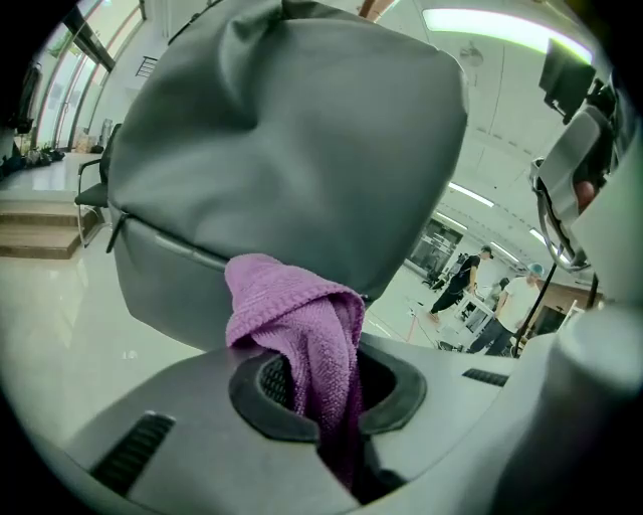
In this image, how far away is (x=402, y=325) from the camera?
1.782 m

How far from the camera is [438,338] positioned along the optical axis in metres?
1.775

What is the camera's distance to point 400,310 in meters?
2.157

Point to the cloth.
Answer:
(300, 323)

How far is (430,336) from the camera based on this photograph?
1.763 m

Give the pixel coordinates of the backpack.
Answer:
(292, 151)
